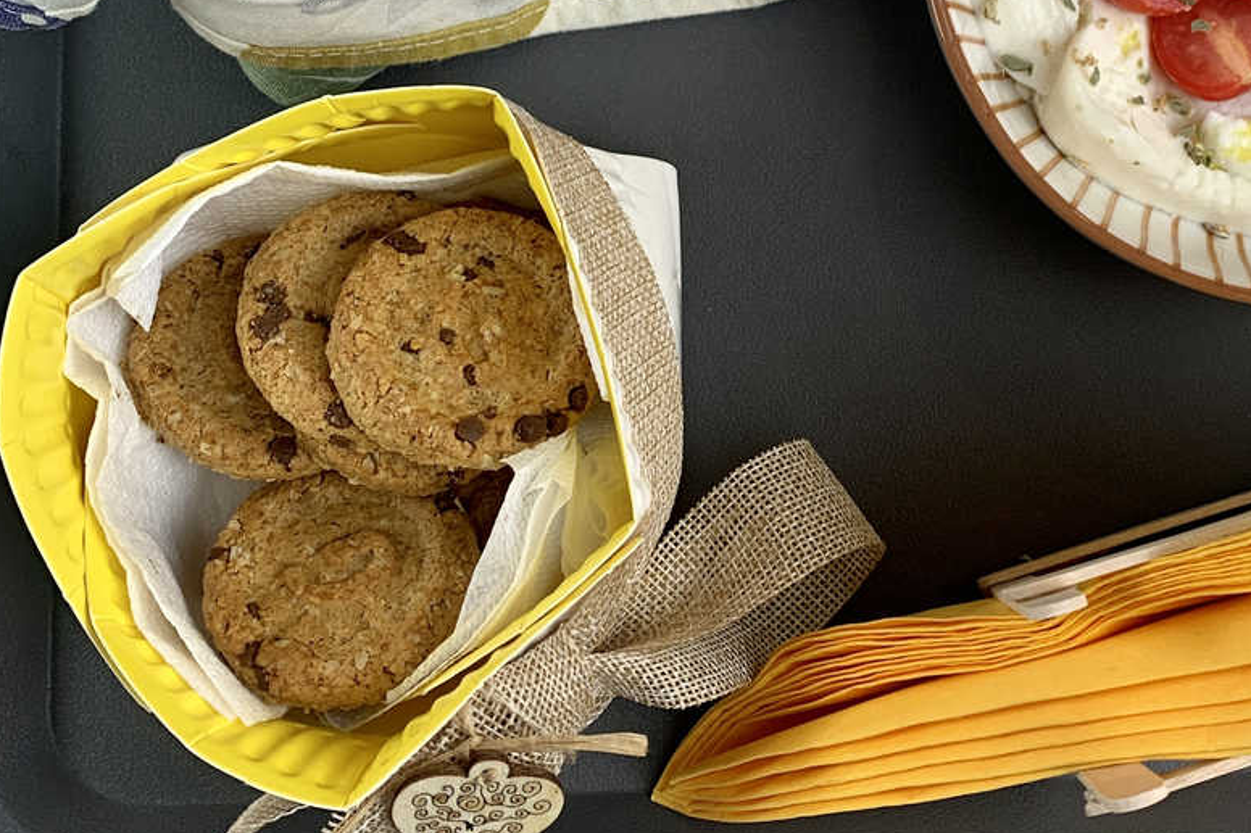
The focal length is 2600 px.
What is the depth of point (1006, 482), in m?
0.614
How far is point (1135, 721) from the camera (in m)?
0.534
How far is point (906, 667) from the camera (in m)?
0.557
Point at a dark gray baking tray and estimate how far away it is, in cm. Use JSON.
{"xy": [893, 256], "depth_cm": 61.9}
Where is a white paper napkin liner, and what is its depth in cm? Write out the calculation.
Position in the image: (199, 498)
Endpoints: (86, 482), (679, 334)
Size in the image = √((679 − 86)² + (482 − 334)²) = 611 px
Real size ≈ 13.1 cm
Distance = focal length × real size ÷ size in the image = 2600 × 13.1 ÷ 611 = 55.7 cm
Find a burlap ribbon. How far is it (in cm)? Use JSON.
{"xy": [619, 624], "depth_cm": 58.8}
